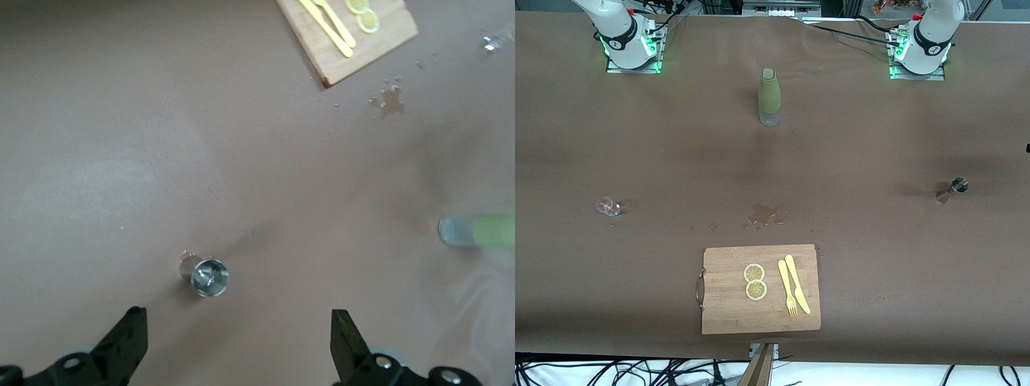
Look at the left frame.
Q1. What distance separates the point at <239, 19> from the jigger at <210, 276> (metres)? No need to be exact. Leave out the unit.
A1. 0.47

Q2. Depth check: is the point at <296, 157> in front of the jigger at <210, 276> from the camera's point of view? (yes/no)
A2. No

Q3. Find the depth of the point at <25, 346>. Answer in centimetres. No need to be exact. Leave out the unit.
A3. 41

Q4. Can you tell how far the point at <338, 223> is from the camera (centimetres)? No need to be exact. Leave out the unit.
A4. 62

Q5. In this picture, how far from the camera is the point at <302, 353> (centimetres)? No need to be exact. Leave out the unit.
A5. 57

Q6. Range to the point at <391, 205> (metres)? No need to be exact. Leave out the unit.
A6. 0.68

